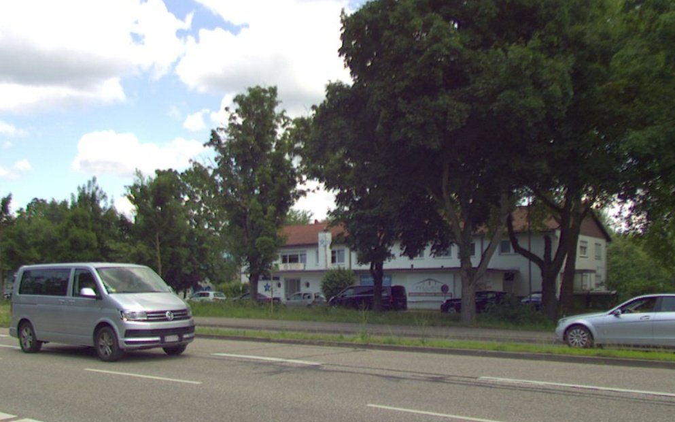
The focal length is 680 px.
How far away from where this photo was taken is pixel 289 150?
39914mm

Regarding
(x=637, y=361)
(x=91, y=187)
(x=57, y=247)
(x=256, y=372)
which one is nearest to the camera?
(x=256, y=372)

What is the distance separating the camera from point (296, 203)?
4457cm

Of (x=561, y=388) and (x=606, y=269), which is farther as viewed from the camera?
(x=606, y=269)

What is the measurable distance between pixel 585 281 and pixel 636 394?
177 ft

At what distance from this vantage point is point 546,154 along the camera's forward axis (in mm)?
24963

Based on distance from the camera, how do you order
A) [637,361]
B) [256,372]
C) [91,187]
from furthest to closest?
[91,187] > [637,361] > [256,372]

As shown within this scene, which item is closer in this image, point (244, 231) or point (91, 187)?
point (244, 231)

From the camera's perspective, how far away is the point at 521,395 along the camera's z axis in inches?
351

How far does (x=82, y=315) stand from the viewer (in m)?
13.2

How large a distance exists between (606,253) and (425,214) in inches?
1597

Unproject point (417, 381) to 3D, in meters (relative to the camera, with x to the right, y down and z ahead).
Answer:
(1.21, 2.53, 10.33)

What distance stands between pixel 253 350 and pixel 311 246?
53.8 metres

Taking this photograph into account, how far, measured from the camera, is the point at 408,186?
25430mm

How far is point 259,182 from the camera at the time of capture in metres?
41.5

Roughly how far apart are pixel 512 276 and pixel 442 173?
3347 centimetres

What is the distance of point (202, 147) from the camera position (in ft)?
155

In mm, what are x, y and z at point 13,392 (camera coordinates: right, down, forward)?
(-4612, 2491, 9155)

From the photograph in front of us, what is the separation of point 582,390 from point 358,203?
1038 inches

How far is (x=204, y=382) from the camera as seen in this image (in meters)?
9.75

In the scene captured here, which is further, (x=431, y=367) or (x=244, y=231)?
(x=244, y=231)

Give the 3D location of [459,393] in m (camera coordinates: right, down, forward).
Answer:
(1.64, 2.39, 9.14)

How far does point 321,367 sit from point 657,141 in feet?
43.2
